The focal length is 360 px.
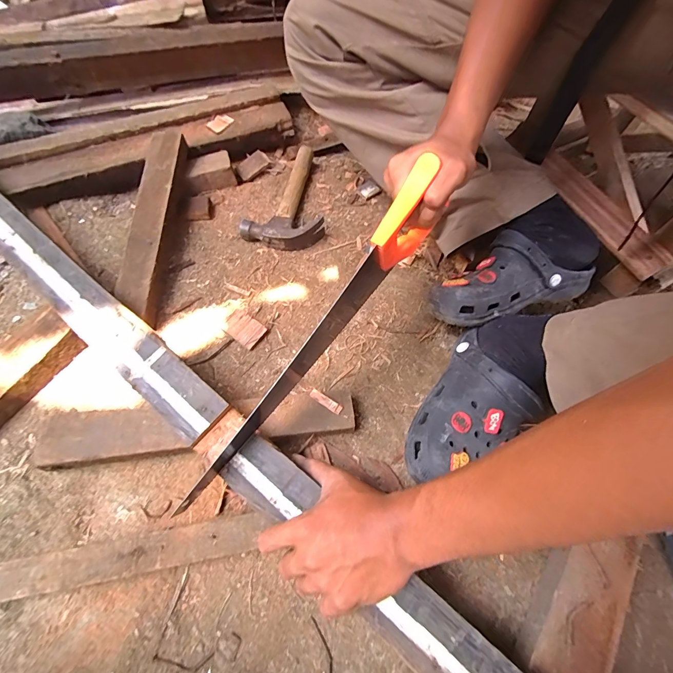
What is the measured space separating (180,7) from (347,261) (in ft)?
1.879

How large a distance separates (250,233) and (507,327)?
0.388m

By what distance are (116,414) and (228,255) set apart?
0.907 feet

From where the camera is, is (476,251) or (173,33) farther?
(173,33)

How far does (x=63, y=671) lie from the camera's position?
1.072 feet

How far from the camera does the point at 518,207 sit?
462mm

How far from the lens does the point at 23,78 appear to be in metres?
0.597

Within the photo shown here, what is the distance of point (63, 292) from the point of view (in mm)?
437

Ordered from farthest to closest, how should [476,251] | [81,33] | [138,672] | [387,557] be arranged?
[81,33] > [476,251] > [138,672] > [387,557]

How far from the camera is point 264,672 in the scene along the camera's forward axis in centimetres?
33.0

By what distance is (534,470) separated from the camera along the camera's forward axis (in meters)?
0.192

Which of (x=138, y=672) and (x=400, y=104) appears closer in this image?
(x=138, y=672)

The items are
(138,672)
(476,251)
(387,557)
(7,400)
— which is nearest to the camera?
(387,557)

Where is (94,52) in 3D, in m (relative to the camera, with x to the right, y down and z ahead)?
(-0.412, -0.484, 0.605)

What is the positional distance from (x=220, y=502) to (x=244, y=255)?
1.155ft

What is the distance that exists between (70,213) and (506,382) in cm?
71.2

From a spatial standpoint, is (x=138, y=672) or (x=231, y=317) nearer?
(x=138, y=672)

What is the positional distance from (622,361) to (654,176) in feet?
2.073

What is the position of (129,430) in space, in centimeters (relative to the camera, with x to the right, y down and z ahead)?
(-22.9, 10.4, 39.1)

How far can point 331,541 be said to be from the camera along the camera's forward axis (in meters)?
0.287

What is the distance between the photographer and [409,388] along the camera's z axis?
0.460 meters

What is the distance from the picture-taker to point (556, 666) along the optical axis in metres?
0.302

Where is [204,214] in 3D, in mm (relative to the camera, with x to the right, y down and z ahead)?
(-218, -202, 586)
